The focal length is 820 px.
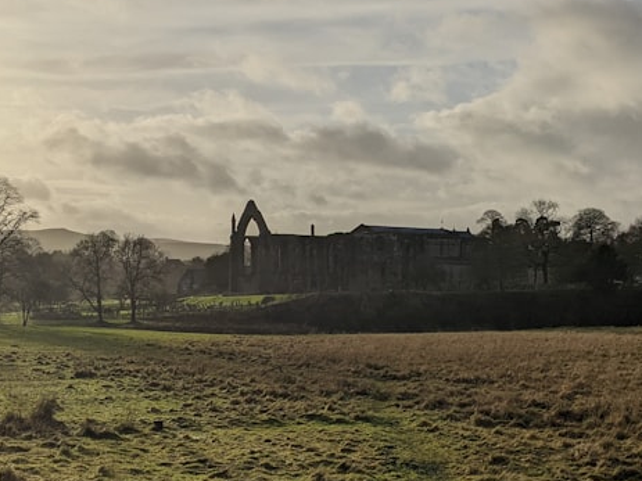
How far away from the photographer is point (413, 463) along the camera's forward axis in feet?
71.0

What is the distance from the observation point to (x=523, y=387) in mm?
32527

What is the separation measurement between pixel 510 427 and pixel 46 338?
48511 millimetres

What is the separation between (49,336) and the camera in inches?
2694

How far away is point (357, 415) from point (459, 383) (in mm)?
8009

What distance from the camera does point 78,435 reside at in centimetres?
2333

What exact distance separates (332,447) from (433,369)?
59.7 ft

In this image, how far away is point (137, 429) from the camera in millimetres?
24796

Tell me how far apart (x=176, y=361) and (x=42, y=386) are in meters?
13.0

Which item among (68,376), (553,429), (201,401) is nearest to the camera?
(553,429)

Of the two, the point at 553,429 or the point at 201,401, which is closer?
the point at 553,429

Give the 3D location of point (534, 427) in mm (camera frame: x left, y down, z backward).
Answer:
(-6555, 5790, -25607)

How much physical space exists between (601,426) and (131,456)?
44.7ft

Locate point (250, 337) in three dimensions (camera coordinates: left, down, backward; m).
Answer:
(6.33, 8.62, -72.19)

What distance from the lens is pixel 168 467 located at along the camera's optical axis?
19.9 m

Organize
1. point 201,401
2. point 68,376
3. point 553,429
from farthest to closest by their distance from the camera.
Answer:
point 68,376 > point 201,401 > point 553,429

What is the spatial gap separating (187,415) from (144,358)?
22.0 meters

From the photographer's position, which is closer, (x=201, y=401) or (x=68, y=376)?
(x=201, y=401)

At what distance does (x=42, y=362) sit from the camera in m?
46.0

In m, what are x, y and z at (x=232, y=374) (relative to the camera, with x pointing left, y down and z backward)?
(4.45, 6.71, -40.60)

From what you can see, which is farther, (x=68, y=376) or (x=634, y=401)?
(x=68, y=376)

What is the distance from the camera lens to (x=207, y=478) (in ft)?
62.4

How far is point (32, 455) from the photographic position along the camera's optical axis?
20.3 m
